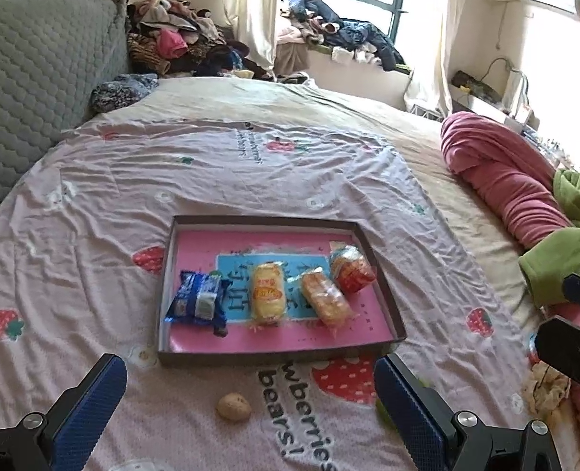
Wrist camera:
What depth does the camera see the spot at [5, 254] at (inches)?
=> around 12.7 inches
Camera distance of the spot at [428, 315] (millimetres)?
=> around 416 millimetres
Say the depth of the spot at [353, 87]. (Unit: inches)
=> around 102.9 inches
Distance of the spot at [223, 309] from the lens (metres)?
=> around 0.362 metres
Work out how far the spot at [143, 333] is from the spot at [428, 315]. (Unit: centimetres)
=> around 40.9 centimetres
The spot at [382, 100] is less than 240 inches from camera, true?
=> yep
